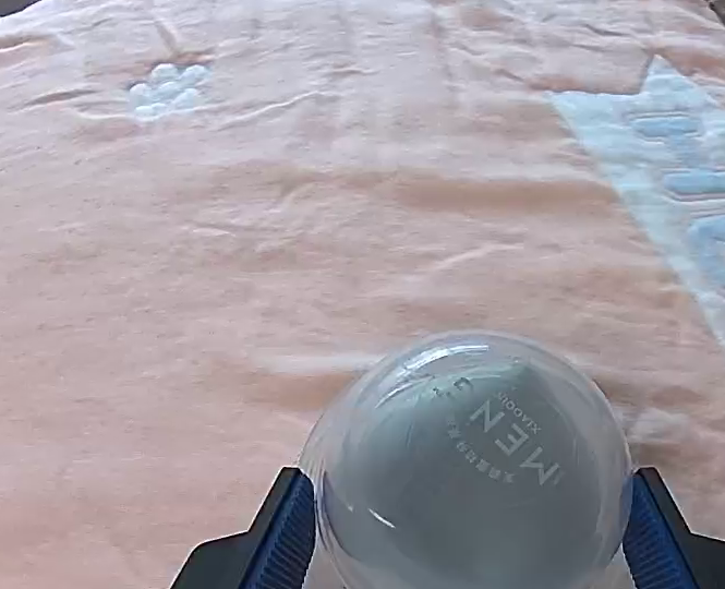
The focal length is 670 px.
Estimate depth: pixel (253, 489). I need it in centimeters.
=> around 18.2 centimeters
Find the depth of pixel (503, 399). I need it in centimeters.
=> around 13.7 centimeters
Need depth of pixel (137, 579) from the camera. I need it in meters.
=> around 0.166 meters
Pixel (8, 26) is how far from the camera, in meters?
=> around 0.352 meters
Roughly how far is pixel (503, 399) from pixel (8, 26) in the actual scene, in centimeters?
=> around 38.1 centimeters
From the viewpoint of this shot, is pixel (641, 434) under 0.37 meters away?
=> yep
